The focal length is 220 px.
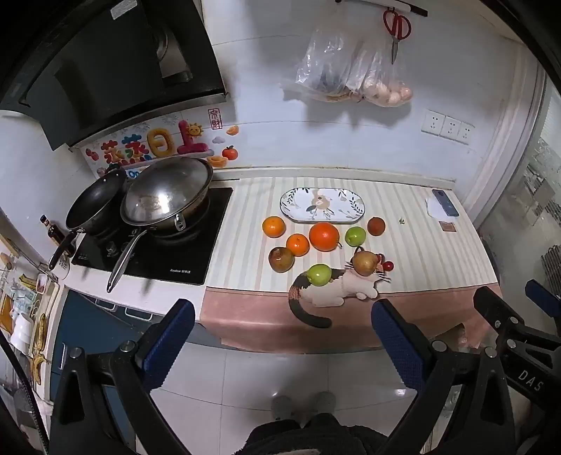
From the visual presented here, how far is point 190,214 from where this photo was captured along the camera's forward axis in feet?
1.872

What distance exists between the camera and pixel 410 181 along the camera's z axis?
2.524 feet

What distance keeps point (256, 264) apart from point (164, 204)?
301mm

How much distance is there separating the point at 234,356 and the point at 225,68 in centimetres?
135.8

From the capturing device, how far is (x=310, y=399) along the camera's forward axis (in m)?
0.918

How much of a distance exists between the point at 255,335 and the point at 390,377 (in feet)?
3.329

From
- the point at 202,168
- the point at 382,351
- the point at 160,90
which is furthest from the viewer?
the point at 382,351

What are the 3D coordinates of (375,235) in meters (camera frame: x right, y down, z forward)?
(0.288, -0.007, 0.616)

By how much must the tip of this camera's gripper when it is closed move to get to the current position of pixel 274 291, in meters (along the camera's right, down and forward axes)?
(-0.018, 0.102, 0.397)

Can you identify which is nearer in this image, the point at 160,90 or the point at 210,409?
the point at 160,90

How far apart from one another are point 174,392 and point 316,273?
1.203 m

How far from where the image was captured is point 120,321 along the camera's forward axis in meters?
0.936

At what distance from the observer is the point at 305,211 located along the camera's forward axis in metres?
0.686

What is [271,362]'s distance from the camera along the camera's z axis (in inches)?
42.00

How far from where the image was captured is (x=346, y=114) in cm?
60.0

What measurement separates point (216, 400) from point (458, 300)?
4.088 feet

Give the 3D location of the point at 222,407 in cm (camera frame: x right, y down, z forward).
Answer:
(-33.2, 95.5, 89.3)

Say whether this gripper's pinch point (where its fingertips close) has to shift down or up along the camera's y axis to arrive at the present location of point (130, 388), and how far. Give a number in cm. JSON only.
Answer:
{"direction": "down", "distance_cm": 1.7}

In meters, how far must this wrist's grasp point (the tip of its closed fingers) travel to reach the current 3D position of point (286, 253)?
0.408

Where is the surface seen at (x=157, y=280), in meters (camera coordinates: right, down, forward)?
(-0.372, 0.128, 0.554)

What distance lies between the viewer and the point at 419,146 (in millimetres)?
646

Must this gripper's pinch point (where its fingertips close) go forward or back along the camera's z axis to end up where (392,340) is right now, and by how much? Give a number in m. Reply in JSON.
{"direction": "back", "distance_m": 0.044}

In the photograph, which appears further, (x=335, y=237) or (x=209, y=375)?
(x=209, y=375)

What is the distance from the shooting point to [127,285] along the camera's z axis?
21.38 inches

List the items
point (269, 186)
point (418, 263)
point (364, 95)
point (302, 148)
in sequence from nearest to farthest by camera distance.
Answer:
point (364, 95) < point (418, 263) < point (302, 148) < point (269, 186)

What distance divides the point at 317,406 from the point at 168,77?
1510mm

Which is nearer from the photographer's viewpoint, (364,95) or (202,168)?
(364,95)
